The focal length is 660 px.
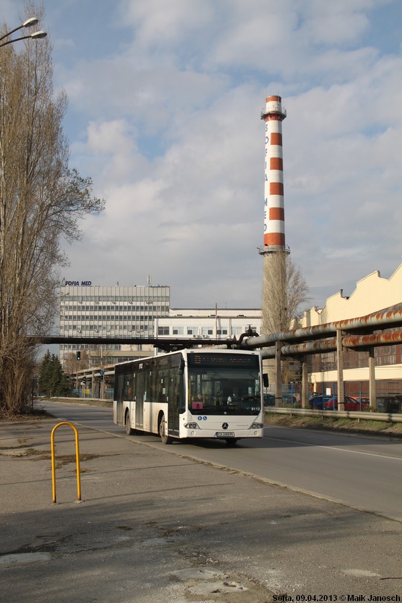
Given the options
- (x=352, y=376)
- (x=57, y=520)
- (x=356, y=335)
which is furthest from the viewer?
(x=352, y=376)

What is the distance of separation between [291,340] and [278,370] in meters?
1.91

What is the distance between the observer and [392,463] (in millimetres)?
15664

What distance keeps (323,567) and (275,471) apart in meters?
7.83

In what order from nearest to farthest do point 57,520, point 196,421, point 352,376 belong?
point 57,520 < point 196,421 < point 352,376

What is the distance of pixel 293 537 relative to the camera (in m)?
7.41

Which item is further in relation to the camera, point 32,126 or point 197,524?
point 32,126

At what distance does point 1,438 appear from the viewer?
77.6ft

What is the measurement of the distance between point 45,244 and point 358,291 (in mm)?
34058

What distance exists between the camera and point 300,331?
115ft

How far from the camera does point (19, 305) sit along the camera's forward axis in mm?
34000

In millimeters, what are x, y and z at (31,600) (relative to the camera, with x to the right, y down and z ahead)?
(-1388, 2444, 5363)

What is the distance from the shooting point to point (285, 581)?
568cm

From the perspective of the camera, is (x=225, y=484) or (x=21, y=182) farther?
(x=21, y=182)

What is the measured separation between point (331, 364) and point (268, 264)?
1183 centimetres

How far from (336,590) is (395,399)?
85.0 feet

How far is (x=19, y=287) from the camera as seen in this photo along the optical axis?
34219 millimetres

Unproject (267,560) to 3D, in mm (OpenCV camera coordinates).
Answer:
(649, 2522, 6395)

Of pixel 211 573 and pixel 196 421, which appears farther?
pixel 196 421

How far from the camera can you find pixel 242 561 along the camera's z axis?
638cm

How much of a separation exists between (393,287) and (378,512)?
4678 cm

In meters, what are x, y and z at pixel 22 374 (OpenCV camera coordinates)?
(-9.35, 3.84, 34.38)

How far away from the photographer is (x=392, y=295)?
177ft
